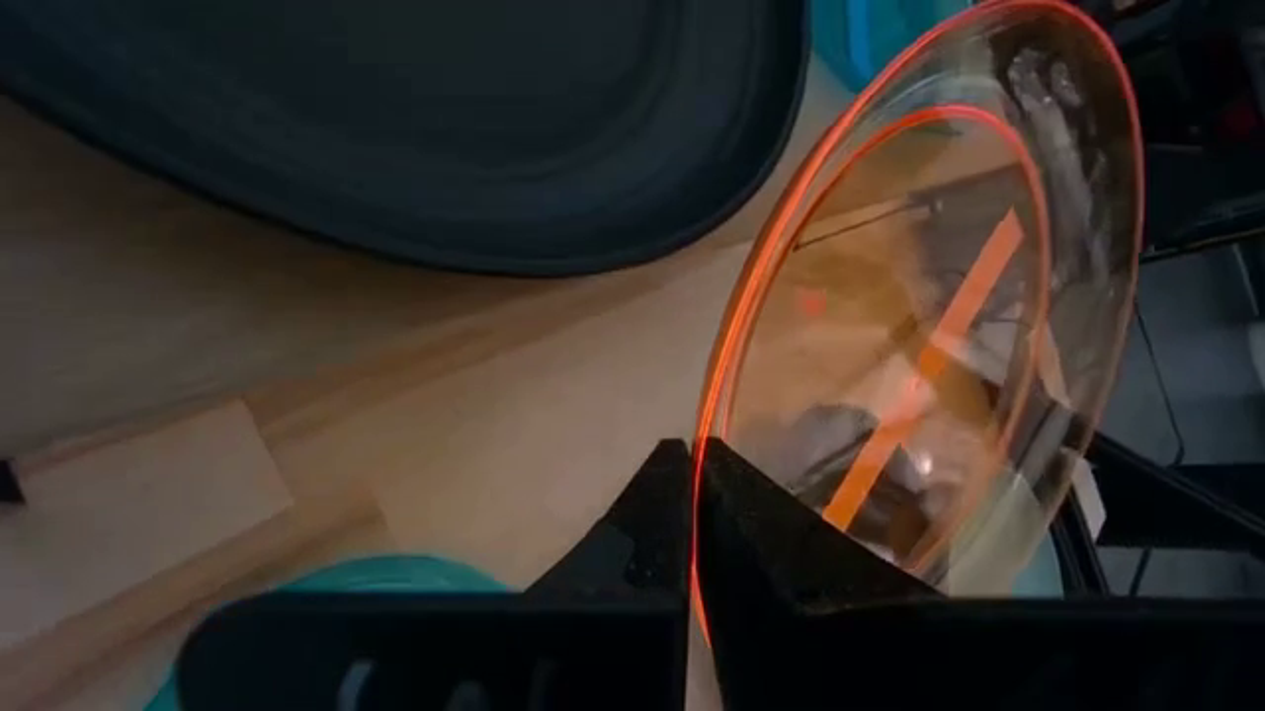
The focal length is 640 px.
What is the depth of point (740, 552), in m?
0.072
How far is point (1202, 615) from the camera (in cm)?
3.5
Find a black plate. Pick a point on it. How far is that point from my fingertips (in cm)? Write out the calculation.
Where the fingertips would meet: at (696, 473), depth ≈ 11.0 cm
Black plate: at (582, 141), depth ≈ 12.6 cm
Ahead = object depth − fingertip depth = 12.6 − 11.0 = 1.6 cm
Right of the fingertips ≈ -2.1 cm
Down from the fingertips ≈ -6.3 cm
Total distance = √(ahead² + right² + down²) = √(1.6² + (-2.1)² + (-6.3)²) = 6.8 cm
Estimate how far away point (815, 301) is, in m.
0.134
